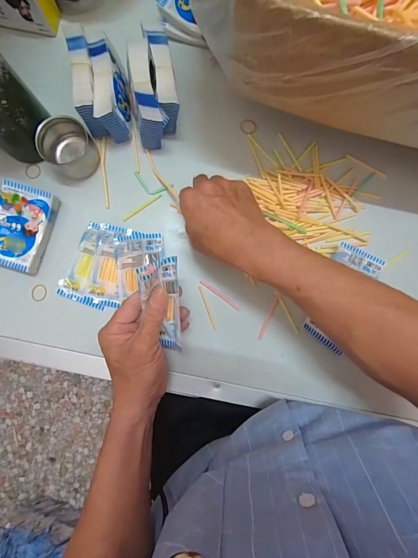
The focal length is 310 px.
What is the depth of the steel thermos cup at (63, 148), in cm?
39.5
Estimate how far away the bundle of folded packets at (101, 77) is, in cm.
39.1
